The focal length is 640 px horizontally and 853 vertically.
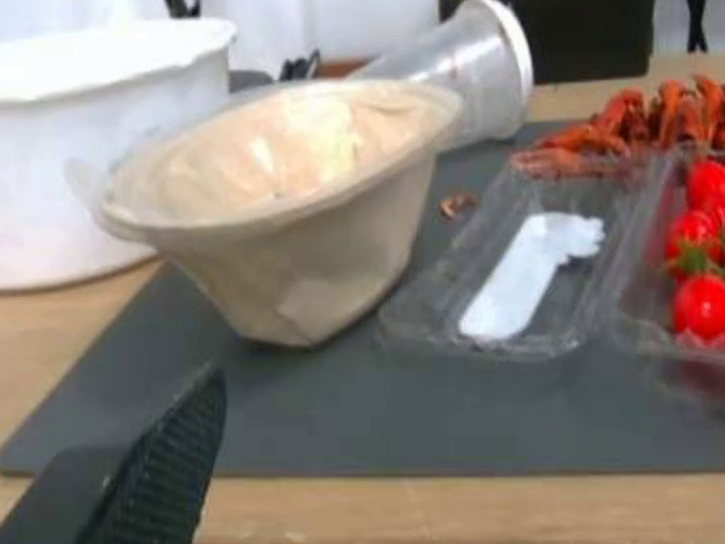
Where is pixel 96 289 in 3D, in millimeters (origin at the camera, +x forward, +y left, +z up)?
(405, 159, -9)

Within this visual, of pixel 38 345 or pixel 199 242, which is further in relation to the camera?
pixel 38 345

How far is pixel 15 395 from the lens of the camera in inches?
12.71

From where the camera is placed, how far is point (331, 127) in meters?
0.395

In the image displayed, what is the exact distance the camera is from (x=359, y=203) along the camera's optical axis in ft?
0.890

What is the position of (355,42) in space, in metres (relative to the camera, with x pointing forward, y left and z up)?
(0.787, 0.004, 0.208)

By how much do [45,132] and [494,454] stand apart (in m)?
0.278

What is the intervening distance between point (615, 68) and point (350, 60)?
31.3 centimetres

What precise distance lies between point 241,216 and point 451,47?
0.289 m

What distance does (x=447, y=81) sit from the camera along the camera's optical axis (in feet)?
1.558

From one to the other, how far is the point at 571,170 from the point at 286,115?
0.186 m

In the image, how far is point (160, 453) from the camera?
97mm

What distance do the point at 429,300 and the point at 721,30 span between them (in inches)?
103.99

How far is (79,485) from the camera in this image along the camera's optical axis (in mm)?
87

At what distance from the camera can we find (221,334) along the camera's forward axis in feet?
1.089

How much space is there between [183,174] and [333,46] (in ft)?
1.623

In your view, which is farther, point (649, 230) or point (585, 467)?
point (649, 230)

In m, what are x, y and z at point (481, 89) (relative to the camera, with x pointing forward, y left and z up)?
(0.481, -0.092, 0.103)

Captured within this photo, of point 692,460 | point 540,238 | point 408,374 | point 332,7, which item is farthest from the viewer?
point 332,7

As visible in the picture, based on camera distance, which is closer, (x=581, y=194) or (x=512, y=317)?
(x=512, y=317)

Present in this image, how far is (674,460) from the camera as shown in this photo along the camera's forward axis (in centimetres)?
20.5

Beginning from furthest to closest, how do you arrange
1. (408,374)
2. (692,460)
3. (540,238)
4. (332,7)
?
1. (332,7)
2. (540,238)
3. (408,374)
4. (692,460)

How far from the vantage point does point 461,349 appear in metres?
0.263
